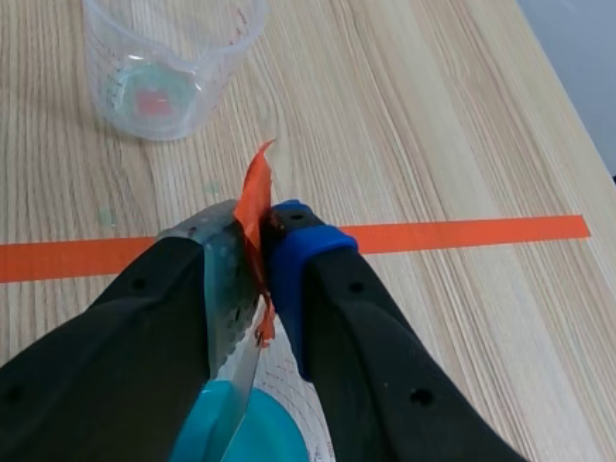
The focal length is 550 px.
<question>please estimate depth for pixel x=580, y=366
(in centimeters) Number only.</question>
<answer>38.3</answer>
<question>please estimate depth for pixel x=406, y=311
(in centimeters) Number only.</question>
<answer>34.6</answer>
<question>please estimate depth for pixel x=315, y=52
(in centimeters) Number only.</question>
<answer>41.9</answer>
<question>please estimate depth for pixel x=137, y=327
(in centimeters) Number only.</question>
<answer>7.9</answer>
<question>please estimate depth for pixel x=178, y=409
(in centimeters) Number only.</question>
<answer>9.8</answer>
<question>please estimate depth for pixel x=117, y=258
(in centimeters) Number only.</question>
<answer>29.0</answer>
